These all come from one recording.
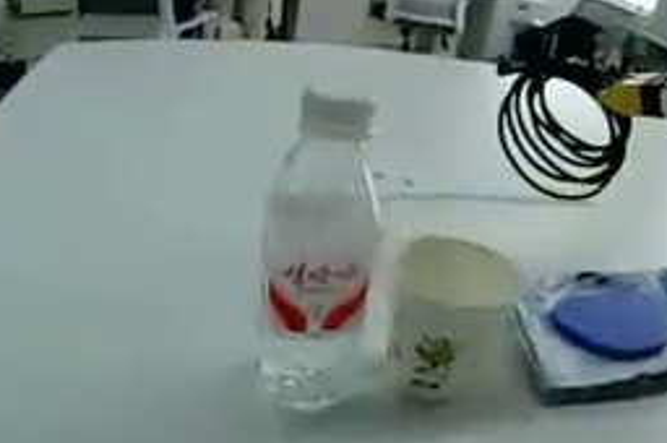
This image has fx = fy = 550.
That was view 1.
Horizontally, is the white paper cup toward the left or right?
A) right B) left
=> A
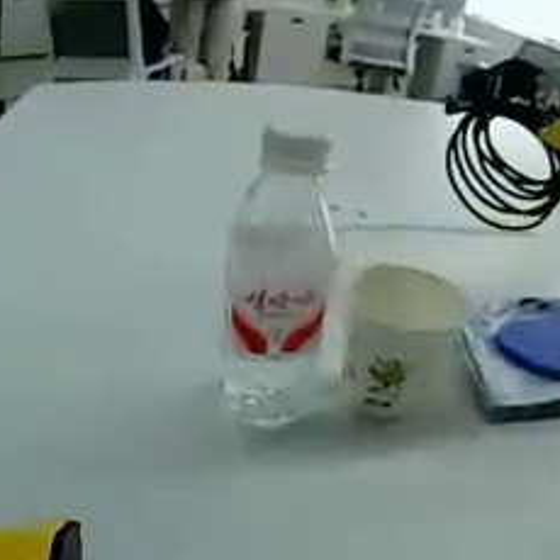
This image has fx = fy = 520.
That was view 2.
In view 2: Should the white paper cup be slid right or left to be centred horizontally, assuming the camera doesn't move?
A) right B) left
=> B
